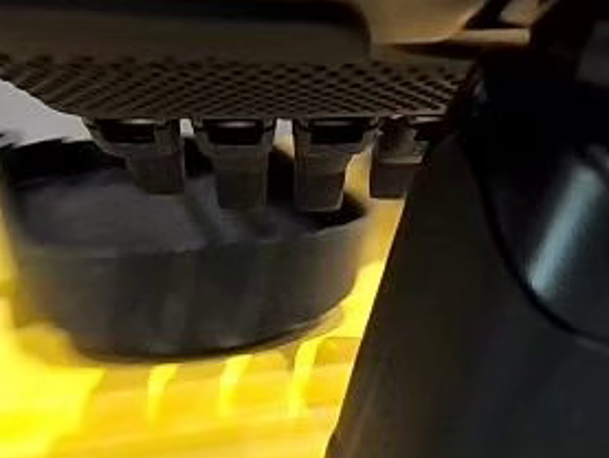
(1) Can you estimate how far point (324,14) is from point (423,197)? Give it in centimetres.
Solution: Roughly 1.9 centimetres.
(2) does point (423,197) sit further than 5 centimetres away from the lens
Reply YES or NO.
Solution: YES.
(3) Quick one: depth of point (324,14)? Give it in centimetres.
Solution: Roughly 5.7 centimetres.
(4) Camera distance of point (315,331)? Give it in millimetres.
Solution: Roughly 215 millimetres.
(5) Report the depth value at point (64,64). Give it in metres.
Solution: Roughly 0.076 metres.
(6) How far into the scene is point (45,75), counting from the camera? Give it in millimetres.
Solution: Roughly 81 millimetres.
